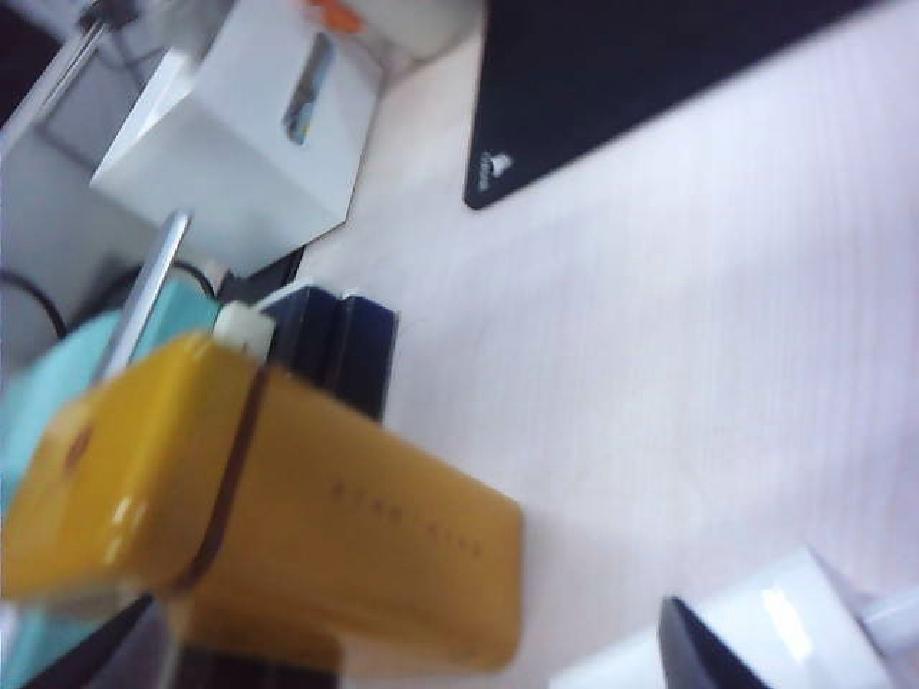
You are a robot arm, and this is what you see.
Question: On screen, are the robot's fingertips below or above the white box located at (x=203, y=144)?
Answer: below

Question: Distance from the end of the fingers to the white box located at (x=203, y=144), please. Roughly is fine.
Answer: 38 centimeters

